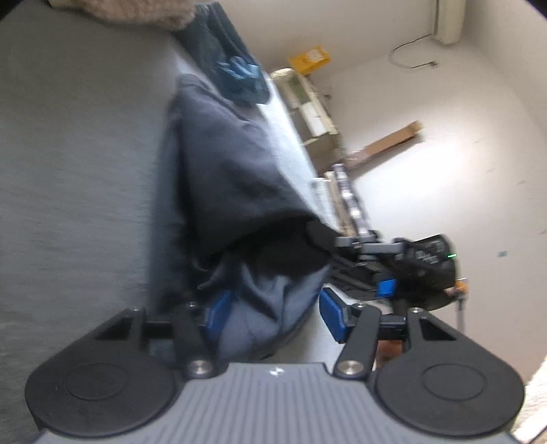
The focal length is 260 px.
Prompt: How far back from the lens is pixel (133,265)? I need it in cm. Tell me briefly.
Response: Somewhere near 13.1 cm.

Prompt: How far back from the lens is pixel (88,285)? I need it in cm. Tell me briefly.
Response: Somewhere near 10.0 cm.

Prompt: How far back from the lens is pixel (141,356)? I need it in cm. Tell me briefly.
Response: Somewhere near 6.5 cm.

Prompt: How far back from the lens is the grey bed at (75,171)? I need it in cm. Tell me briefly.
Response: Somewhere near 10.9 cm.

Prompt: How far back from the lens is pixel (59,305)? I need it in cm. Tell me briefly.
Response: Somewhere near 8.1 cm.

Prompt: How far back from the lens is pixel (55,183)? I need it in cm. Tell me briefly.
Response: Somewhere near 9.5 cm.

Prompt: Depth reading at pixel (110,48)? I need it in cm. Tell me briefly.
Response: I'd say 15.1 cm.

